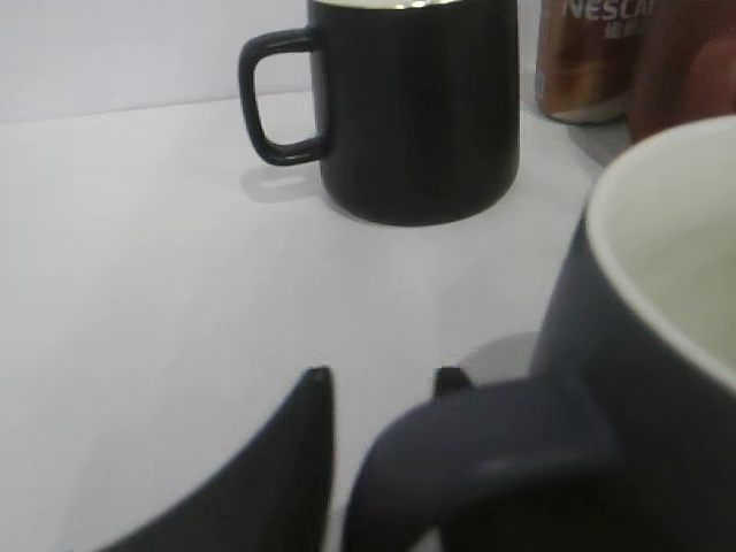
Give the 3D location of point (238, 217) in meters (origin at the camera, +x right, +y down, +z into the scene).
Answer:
(-0.058, -0.017, 0.252)

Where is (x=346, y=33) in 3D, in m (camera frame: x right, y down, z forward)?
(-0.008, -0.079, 0.201)

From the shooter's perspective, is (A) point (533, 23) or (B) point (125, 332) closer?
(B) point (125, 332)

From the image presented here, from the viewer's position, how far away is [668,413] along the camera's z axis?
0.066 metres

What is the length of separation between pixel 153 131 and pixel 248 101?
0.485 feet

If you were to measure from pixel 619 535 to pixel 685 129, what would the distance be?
0.240 feet

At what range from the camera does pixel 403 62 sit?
198 mm

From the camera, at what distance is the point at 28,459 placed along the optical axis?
157mm

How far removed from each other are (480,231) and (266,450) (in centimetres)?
15.8

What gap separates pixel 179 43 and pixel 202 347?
24.9 cm

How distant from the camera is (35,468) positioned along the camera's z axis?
0.154 m

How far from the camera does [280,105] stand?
36.4cm

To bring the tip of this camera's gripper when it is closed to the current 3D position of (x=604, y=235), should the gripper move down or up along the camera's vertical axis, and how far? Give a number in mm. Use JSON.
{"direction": "up", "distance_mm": 35}

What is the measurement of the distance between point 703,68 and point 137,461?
0.205 meters

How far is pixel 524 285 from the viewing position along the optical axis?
196 millimetres

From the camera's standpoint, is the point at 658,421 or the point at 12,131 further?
the point at 12,131

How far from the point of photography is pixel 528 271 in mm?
202

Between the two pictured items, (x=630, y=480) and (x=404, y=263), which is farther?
(x=404, y=263)

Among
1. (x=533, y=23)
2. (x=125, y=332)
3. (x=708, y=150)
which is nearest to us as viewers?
(x=708, y=150)

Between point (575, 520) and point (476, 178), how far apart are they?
0.172 m

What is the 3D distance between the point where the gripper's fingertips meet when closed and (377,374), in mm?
49

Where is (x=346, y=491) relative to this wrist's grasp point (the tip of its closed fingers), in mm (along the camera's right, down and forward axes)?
(-7, 26, 19)

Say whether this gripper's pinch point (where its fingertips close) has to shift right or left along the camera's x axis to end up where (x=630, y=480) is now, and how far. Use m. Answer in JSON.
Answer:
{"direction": "right", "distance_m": 0.030}

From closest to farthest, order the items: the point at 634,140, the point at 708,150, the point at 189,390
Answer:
1. the point at 708,150
2. the point at 189,390
3. the point at 634,140

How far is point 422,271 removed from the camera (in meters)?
0.208

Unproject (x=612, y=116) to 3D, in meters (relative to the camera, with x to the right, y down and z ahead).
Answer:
(0.125, -0.072, 0.292)

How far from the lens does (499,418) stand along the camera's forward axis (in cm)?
7.8
